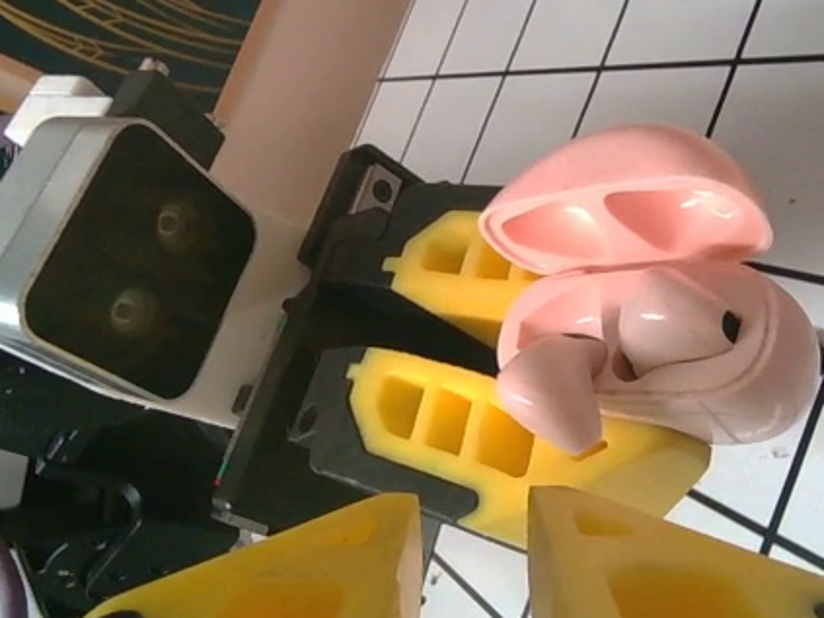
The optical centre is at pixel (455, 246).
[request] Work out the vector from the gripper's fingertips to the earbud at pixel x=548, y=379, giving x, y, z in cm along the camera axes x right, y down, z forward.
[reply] (1.1, -1.5, 1.9)
